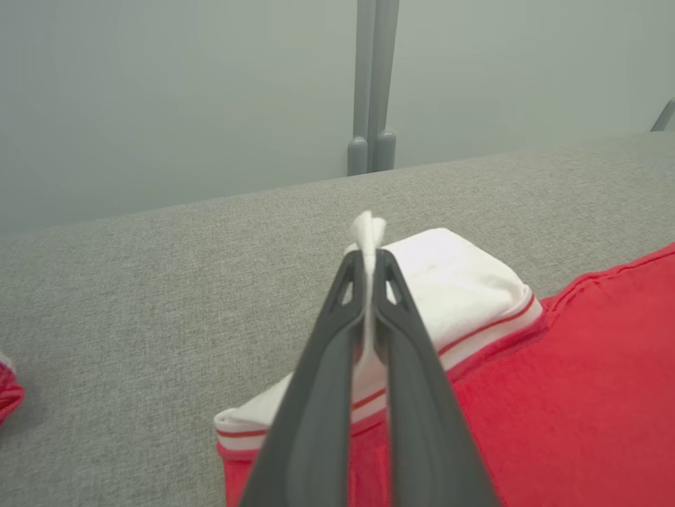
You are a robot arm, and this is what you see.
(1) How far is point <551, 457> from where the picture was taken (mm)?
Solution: 137 millimetres
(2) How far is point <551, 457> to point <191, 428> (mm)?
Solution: 153 millimetres
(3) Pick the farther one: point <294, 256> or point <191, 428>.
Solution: point <294, 256>
